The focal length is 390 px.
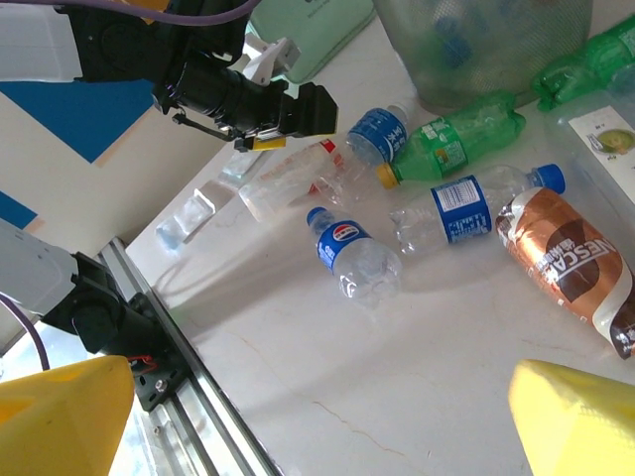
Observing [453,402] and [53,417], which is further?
[453,402]

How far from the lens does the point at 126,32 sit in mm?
330

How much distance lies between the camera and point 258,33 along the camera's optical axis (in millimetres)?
647

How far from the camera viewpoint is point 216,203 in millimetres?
642

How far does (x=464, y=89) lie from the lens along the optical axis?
453mm

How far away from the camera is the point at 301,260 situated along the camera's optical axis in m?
0.481

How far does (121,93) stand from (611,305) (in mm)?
738

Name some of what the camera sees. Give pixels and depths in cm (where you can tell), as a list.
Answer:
- Pepsi bottle [362, 260]: 36.2 cm
- blue-labelled clear bottle [466, 208]
- green bottle [456, 139]: 40.2 cm

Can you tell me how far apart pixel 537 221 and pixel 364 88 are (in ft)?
1.382

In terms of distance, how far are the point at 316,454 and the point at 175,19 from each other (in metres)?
0.398

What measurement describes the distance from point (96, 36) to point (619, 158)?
0.432 meters

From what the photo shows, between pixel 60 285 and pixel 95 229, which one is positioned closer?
pixel 60 285

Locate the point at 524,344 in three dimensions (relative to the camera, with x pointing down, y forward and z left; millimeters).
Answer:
(85, 309, -167)

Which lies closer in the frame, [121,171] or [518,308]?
[518,308]

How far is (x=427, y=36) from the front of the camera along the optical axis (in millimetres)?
418

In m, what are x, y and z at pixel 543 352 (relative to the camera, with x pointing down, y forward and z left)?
(0.089, 0.300, -0.177)

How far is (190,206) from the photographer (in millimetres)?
676

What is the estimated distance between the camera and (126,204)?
74.7 centimetres
